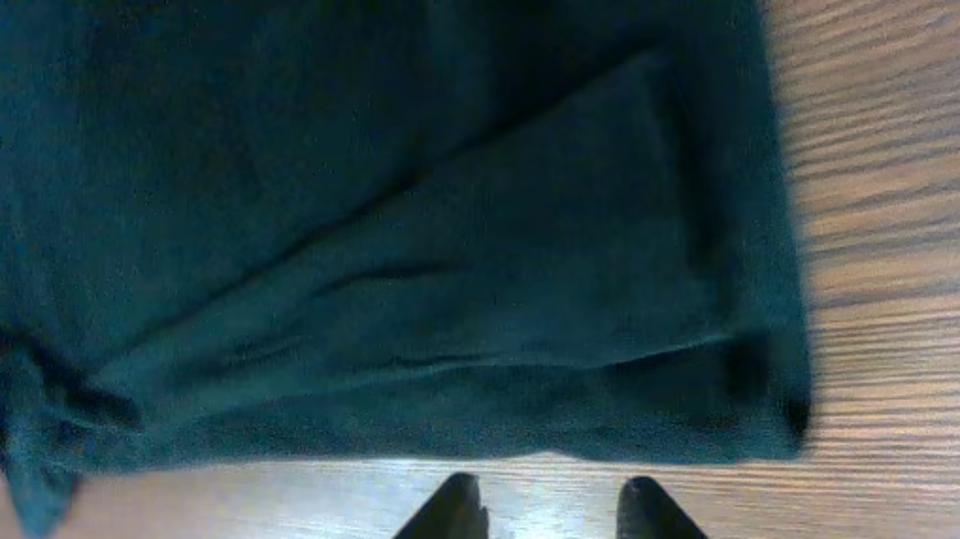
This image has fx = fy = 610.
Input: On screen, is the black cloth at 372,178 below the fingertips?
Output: No
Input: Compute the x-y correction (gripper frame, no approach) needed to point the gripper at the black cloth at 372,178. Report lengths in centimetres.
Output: 5.1 centimetres to the left, 2.6 centimetres up
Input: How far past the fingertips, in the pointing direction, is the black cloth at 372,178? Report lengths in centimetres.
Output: Roughly 9.8 centimetres
